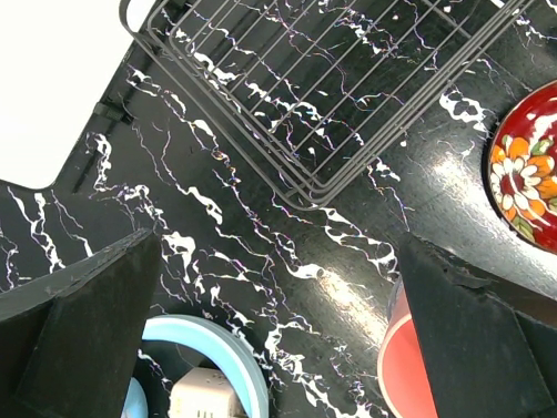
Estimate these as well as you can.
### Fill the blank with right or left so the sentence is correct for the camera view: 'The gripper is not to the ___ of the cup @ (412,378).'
right

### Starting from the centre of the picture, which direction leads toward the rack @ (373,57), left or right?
right

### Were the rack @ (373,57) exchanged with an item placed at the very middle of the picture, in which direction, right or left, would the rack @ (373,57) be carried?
left

